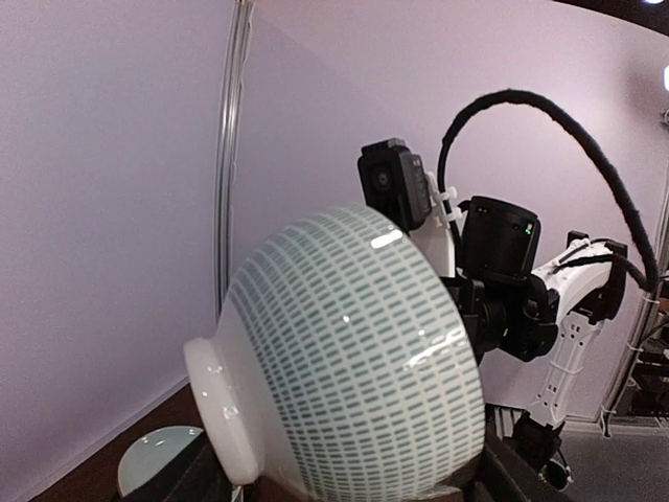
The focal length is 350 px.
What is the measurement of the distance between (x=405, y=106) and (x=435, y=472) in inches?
28.13

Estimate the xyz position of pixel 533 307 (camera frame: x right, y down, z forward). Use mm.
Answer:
(159, 39, 265)

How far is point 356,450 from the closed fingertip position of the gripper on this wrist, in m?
0.03

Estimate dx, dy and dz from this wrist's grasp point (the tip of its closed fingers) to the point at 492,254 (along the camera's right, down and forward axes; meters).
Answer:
(0.108, -0.058, 0.149)

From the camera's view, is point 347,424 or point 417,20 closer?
point 347,424

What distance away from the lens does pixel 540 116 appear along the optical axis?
591 millimetres

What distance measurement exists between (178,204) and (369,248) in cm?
72.9

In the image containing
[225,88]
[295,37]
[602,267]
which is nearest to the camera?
[602,267]

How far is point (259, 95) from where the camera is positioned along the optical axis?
0.76 meters

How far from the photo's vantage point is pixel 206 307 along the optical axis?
2.775ft

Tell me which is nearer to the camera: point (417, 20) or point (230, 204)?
point (417, 20)

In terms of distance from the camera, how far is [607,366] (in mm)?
639

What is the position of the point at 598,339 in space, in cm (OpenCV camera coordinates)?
(57.1, 17.4, 63.6)

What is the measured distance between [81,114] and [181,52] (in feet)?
0.91

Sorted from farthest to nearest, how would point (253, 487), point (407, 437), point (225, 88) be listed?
point (225, 88) > point (253, 487) > point (407, 437)

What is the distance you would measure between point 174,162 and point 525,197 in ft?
2.39

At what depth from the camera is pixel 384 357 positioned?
0.228 ft

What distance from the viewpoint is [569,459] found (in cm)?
54.8

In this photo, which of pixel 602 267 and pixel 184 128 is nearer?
pixel 602 267

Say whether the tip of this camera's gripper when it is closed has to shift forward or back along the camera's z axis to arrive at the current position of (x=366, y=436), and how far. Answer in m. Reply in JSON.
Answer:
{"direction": "back", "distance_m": 0.025}

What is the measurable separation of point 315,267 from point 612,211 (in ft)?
2.50

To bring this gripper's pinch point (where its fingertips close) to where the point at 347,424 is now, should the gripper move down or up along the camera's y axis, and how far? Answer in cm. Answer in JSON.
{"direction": "up", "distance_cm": 1.9}

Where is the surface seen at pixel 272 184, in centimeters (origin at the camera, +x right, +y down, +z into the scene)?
(-16.8, -18.0, 79.9)

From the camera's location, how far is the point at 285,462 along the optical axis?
0.244 ft

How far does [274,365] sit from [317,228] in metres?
0.04

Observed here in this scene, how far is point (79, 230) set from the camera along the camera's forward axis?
470 millimetres

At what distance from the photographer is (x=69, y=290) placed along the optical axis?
1.513 feet
